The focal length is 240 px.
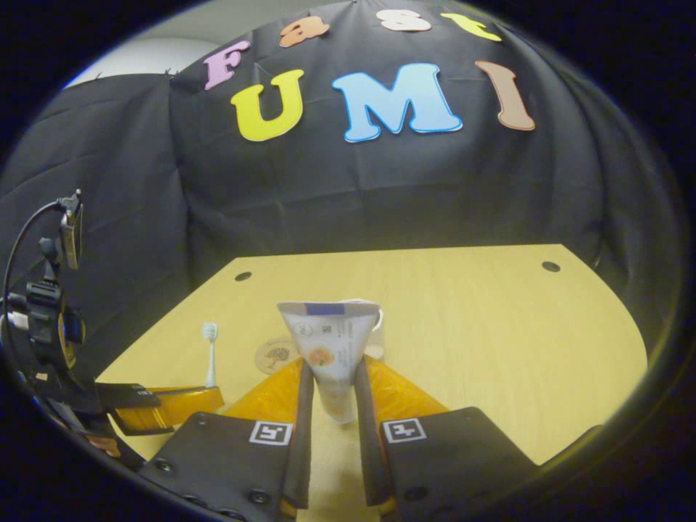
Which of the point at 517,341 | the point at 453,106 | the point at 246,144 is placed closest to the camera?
the point at 517,341

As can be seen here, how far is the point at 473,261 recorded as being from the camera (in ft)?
1.73

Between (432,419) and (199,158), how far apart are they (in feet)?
3.73

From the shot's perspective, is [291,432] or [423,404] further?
[423,404]

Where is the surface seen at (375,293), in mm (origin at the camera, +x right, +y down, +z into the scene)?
(57, 76, 465)

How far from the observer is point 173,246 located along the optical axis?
0.85 meters

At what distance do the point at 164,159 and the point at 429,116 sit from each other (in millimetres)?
1099

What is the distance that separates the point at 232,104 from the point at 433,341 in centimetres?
106.0

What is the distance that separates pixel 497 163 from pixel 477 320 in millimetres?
518

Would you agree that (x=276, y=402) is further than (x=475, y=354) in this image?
No

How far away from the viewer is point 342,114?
23.00 inches

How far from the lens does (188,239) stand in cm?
92.9

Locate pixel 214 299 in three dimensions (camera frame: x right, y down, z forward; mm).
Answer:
(-345, 114, 526)

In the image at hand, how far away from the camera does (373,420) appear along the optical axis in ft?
0.24

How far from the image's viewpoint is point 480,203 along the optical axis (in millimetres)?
591

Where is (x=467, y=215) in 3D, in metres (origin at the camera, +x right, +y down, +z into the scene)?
(0.362, -0.155, 0.621)

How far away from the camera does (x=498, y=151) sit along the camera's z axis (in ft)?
1.62

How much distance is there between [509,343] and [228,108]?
45.30 inches

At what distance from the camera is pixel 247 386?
0.27m

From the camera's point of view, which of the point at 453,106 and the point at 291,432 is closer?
the point at 291,432

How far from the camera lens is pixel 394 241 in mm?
731

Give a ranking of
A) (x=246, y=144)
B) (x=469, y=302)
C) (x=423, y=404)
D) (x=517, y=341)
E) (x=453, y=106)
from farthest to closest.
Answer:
(x=246, y=144) → (x=453, y=106) → (x=469, y=302) → (x=517, y=341) → (x=423, y=404)

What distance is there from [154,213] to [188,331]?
2.407 feet
